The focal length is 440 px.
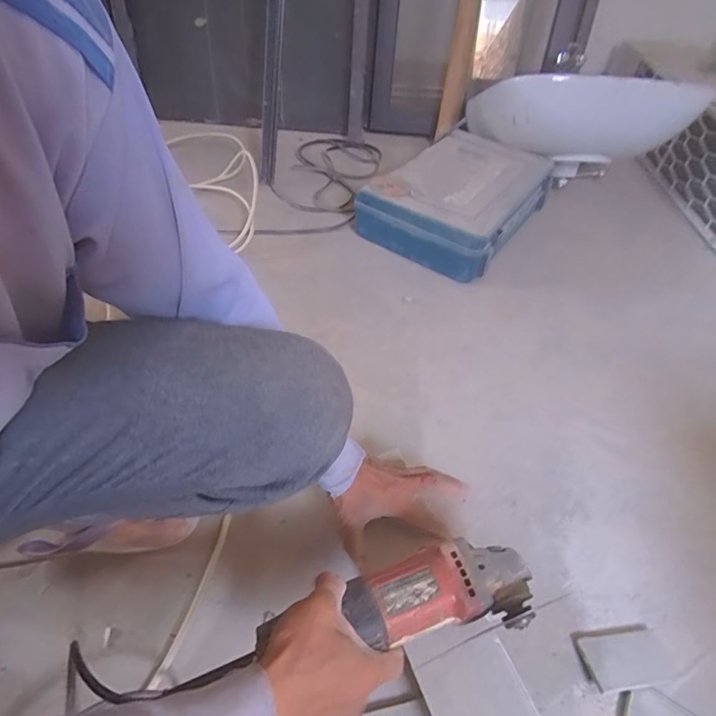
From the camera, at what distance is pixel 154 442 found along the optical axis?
29.3 cm

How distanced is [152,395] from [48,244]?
0.109 metres

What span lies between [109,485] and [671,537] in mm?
679

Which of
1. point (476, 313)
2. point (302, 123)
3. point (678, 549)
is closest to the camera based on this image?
point (678, 549)

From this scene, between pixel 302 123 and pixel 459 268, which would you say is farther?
pixel 302 123

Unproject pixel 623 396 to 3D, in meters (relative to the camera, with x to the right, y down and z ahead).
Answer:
(0.442, 0.065, 0.726)

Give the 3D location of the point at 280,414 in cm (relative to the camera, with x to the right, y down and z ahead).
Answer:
(-5.1, 3.7, 28.6)

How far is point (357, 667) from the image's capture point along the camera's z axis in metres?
0.323

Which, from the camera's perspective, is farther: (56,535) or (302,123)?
(302,123)

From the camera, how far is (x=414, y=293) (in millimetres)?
873

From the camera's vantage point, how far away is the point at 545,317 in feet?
2.825

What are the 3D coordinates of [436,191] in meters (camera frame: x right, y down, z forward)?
(0.165, -0.349, 0.914)

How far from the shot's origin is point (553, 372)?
770mm

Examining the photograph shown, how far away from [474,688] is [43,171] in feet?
1.750

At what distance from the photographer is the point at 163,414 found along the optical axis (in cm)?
29.2

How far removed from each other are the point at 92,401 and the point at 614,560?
622mm

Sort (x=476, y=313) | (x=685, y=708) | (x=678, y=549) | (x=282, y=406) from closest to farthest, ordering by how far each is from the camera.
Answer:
1. (x=282, y=406)
2. (x=685, y=708)
3. (x=678, y=549)
4. (x=476, y=313)

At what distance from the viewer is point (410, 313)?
846 mm

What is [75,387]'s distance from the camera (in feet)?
0.985

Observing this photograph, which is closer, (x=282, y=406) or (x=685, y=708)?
(x=282, y=406)

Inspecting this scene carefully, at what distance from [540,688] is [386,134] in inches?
49.97

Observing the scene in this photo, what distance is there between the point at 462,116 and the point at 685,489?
0.979 meters

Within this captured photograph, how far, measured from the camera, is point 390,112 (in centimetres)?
130.2
